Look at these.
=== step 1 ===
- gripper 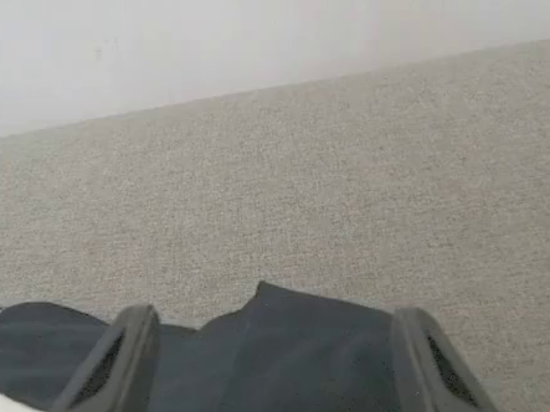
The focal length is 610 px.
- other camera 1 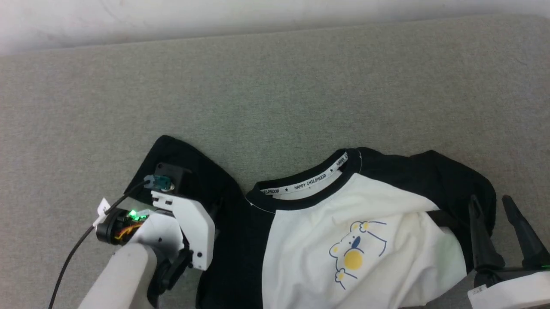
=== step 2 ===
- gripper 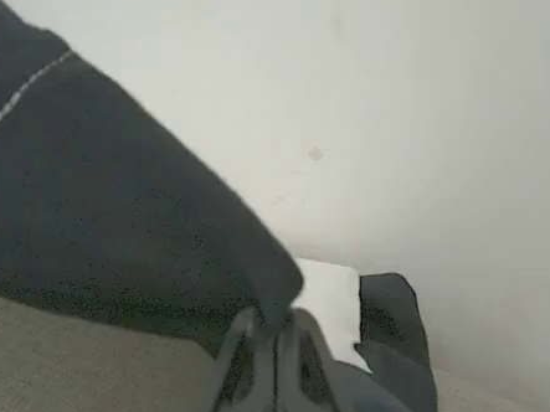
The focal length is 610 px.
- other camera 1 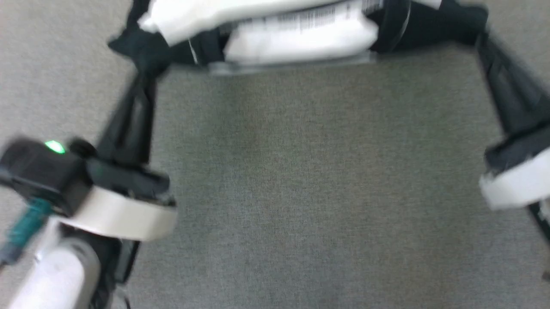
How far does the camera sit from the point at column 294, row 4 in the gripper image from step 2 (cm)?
37.5
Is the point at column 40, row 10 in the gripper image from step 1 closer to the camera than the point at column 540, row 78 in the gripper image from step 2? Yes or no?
No.
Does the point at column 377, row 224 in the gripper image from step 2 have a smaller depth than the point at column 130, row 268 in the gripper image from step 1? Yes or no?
No.
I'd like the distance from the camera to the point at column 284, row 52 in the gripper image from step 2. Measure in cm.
39.2
